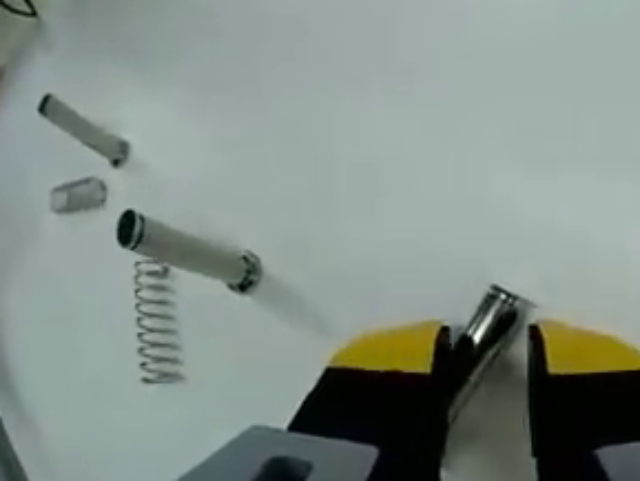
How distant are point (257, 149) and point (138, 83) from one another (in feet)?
0.42

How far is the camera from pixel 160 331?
0.655ft

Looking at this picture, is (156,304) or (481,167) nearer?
(481,167)

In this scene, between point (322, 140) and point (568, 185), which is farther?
point (322, 140)

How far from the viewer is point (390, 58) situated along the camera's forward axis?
6.82 inches

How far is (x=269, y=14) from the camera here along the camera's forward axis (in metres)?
0.22

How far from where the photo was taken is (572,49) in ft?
0.44

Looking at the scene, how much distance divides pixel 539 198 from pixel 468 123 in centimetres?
3.7

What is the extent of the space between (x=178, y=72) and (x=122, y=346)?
0.483ft

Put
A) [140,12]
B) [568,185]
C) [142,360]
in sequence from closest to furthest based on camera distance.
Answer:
[568,185] < [142,360] < [140,12]

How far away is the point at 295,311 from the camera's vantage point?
0.17 m

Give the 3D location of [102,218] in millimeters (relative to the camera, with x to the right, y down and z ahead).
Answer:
(-124, -4, 246)

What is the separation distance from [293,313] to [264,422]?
0.140ft

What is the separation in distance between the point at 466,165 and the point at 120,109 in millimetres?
220

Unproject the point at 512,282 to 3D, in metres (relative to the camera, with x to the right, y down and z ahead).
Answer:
(0.055, 0.014, 0.130)

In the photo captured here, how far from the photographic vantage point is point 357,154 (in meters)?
0.17

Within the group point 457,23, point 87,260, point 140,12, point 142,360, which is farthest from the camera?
point 140,12

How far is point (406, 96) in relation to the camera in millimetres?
164

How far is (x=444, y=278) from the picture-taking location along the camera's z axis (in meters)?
0.14

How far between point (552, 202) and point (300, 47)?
0.436 ft

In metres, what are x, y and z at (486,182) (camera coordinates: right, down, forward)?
(0.052, -0.018, 0.141)

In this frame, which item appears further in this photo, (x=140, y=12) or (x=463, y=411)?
(x=140, y=12)

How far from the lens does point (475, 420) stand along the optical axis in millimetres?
126
